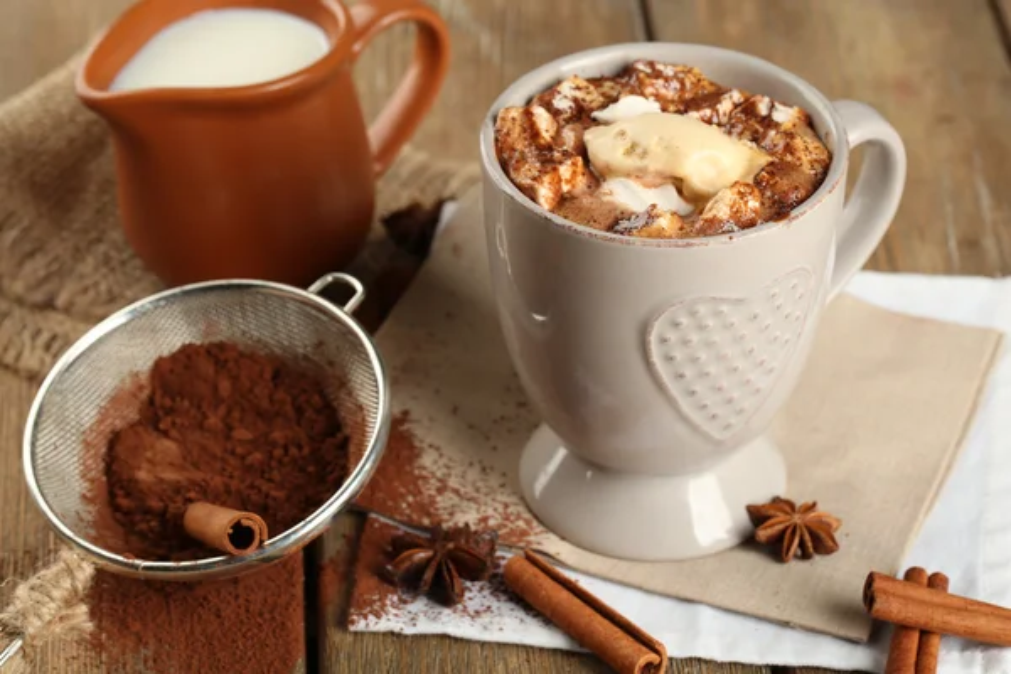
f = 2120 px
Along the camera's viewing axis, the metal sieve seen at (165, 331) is 57.7 cm out.
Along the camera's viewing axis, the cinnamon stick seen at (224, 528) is 50.4 cm out.
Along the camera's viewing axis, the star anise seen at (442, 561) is 52.3 cm out.
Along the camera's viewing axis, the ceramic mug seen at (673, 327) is 48.8 cm out.
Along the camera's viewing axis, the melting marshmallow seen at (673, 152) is 49.1 cm out.
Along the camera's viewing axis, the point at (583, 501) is 54.1 cm out.
